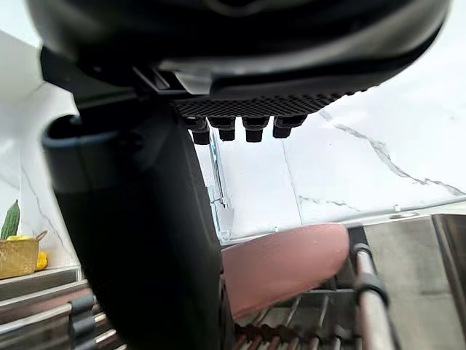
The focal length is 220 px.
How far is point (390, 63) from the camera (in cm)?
4.9
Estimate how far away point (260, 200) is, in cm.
47.2
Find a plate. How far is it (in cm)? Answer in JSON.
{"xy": [284, 265], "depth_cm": 14.2}
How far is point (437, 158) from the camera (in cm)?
35.6
